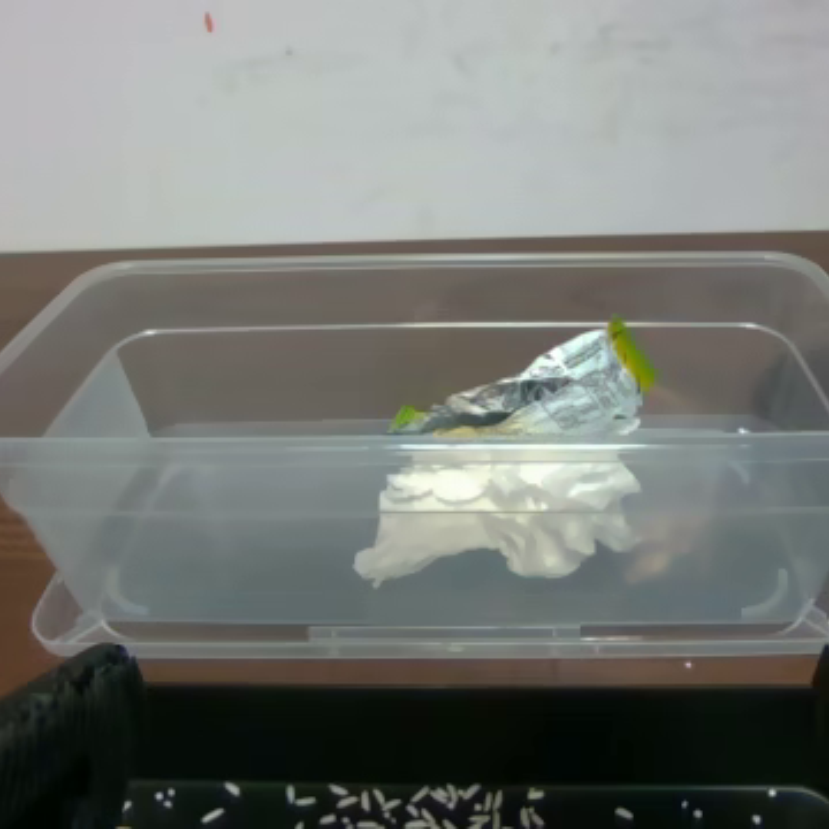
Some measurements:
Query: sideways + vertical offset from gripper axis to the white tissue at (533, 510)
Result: Move 2.0 cm right and 6.4 cm down.
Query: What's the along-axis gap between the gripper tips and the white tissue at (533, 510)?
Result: 13.7 cm ahead.
